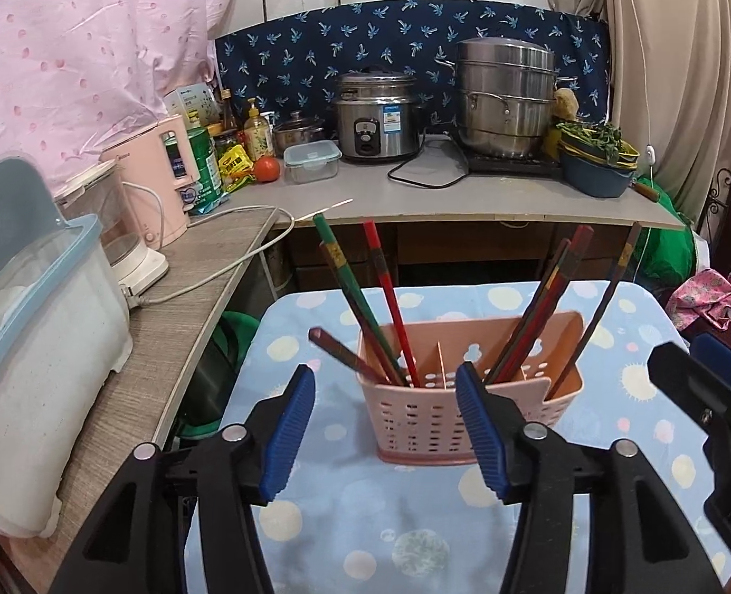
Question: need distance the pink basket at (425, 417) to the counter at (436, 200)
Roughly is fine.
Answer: 0.54 m

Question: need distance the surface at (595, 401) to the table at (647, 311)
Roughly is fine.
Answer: 0.24 m

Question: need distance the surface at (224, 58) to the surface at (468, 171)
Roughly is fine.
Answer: 0.99 m

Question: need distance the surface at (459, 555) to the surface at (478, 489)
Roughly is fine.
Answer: 0.07 m

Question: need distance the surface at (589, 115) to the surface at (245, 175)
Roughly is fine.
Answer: 1.17 m

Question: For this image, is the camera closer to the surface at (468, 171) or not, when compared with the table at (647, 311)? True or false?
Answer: False

